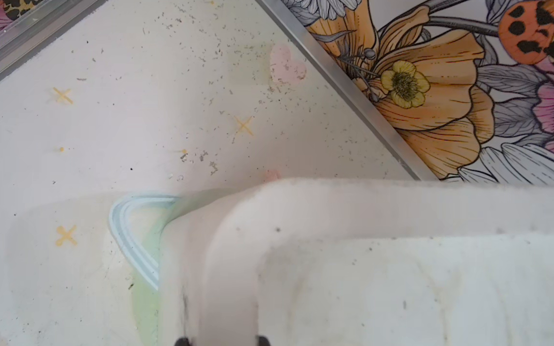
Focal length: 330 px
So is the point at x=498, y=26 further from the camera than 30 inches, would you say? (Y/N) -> N.
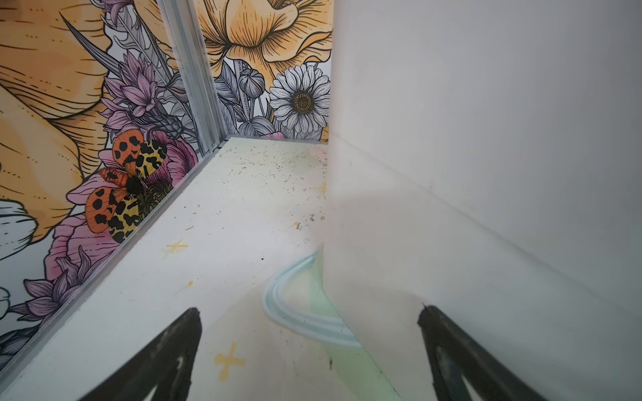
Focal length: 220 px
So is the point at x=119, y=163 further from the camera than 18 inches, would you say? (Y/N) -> N.
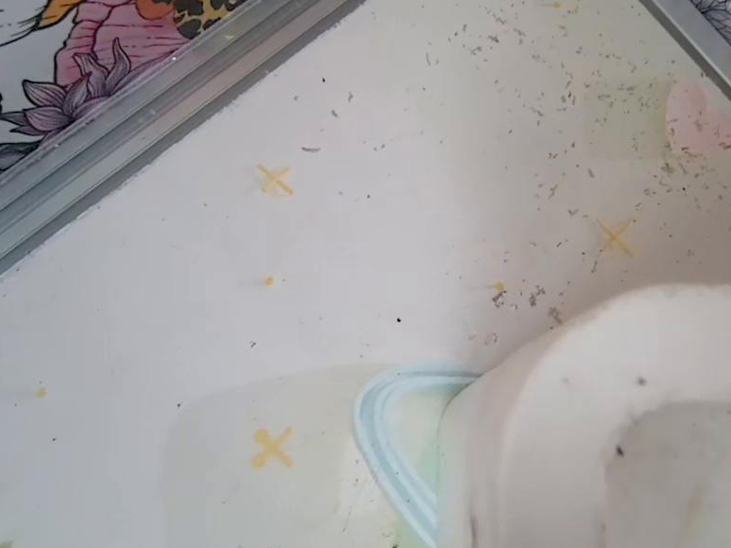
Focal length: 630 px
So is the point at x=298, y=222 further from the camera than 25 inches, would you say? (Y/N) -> N.
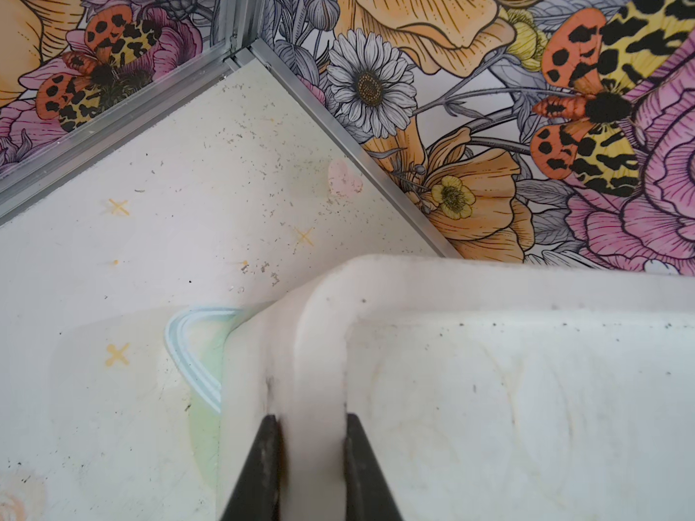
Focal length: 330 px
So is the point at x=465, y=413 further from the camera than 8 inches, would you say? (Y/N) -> N.
